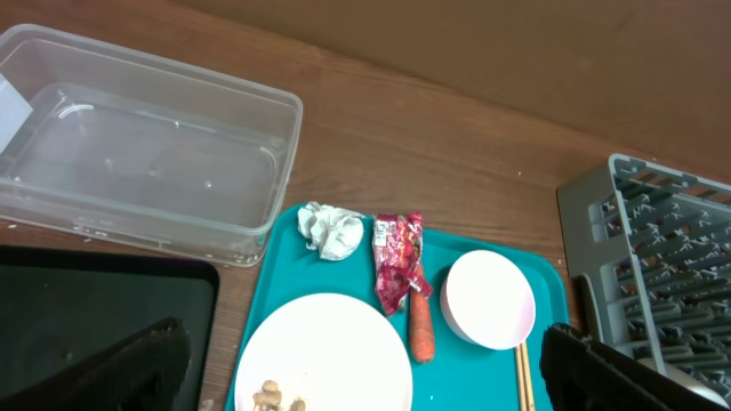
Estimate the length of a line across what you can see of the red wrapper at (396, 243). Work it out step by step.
Real size ≈ 10.5 cm
Edge pixels: (392, 215), (405, 297)
Size in pixels = sqrt((405 - 392)^2 + (297 - 215)^2) = 83 px
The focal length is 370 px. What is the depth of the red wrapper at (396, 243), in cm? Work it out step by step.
Depth = focal length * real size / size in pixels = 370 * 10.5 / 83 = 46.8 cm
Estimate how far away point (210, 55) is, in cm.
57.1
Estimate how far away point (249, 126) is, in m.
0.493
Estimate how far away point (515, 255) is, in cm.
53.4
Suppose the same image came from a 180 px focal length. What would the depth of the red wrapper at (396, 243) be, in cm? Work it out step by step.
Depth = focal length * real size / size in pixels = 180 * 10.5 / 83 = 22.8 cm
